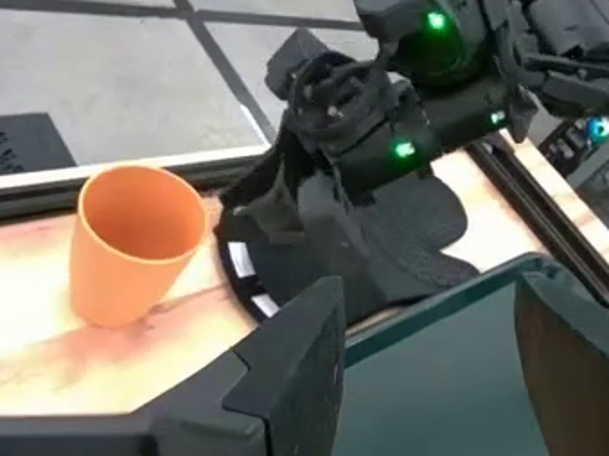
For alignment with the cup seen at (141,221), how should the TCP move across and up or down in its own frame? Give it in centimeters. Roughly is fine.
Left by 18 centimeters and down by 10 centimeters.
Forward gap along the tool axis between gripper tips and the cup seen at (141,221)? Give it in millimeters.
About 283 millimeters.
